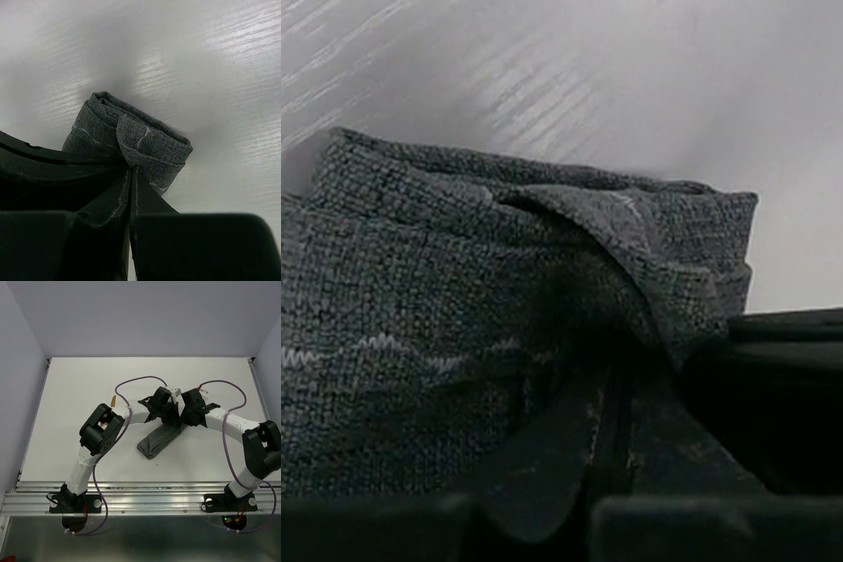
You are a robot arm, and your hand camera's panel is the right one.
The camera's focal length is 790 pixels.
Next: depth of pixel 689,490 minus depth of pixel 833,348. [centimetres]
-2.7
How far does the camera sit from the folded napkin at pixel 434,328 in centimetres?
12.3
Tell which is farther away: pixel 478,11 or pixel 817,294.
pixel 817,294
